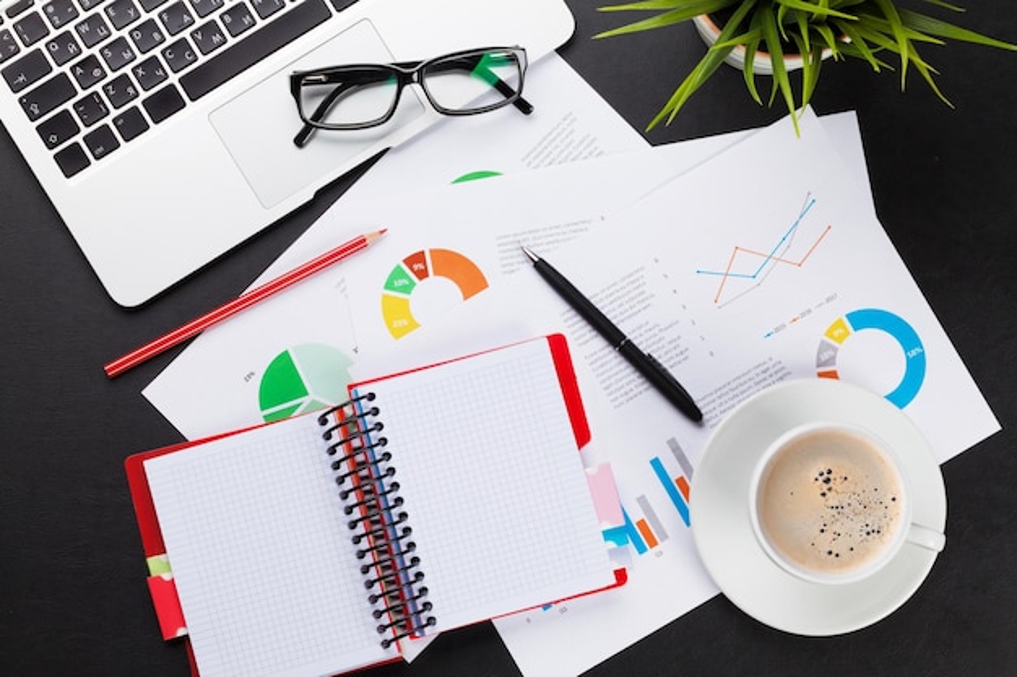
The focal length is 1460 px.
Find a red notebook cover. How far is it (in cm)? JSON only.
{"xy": [155, 534], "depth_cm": 82.0}
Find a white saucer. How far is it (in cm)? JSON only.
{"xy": [736, 528], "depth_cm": 80.8}
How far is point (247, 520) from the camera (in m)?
0.810
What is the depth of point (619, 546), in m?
0.814
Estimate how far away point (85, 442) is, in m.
0.840
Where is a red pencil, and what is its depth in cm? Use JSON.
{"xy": [239, 304], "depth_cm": 82.7}
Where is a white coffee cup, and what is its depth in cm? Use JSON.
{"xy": [834, 504], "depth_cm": 78.9}
